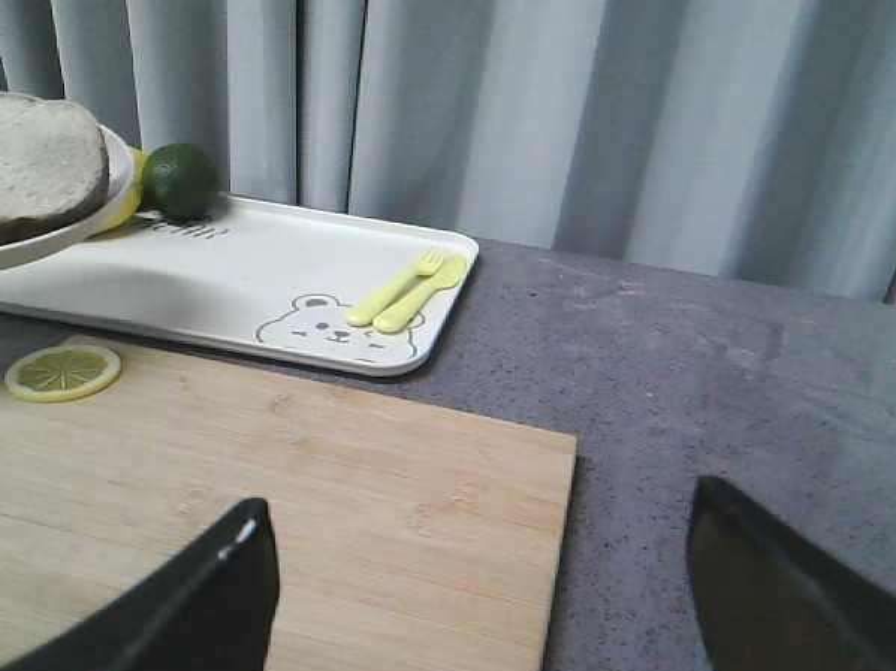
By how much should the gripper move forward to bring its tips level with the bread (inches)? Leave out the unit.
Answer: 13.0
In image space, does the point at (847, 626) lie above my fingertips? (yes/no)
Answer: No.
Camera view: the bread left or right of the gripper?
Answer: left
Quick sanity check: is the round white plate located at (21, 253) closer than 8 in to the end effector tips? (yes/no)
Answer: No.
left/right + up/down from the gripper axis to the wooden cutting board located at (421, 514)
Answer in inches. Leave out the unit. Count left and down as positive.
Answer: (1.2, 5.3)
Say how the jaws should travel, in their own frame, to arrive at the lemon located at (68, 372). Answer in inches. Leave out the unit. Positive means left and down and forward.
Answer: (9.4, 3.8, 11.5)
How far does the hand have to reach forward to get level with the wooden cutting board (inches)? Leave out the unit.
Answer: 8.2
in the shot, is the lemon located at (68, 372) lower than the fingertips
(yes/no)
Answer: No.
